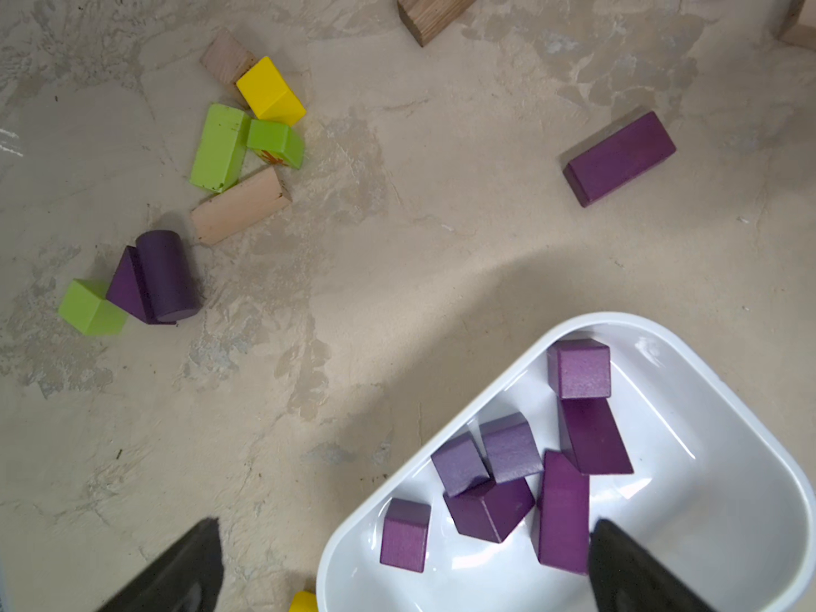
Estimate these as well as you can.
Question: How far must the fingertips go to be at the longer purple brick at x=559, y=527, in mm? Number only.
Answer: 180

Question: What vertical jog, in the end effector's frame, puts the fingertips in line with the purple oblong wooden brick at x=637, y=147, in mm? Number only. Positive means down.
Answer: -75

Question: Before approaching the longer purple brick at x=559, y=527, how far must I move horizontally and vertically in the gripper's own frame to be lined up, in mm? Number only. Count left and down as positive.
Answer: [-96, 123]

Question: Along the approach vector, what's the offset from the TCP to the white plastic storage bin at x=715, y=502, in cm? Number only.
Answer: 9.6

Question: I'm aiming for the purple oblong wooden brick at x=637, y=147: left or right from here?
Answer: right

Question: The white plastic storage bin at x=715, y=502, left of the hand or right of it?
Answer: right

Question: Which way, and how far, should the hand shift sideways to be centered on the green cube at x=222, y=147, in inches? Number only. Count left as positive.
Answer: 5.4

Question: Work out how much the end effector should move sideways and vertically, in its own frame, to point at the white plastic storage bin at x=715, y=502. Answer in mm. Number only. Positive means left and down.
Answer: [-190, 107]

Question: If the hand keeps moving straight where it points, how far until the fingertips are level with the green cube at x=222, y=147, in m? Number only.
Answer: 0.243

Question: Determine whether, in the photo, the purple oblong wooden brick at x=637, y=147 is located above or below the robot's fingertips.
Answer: above

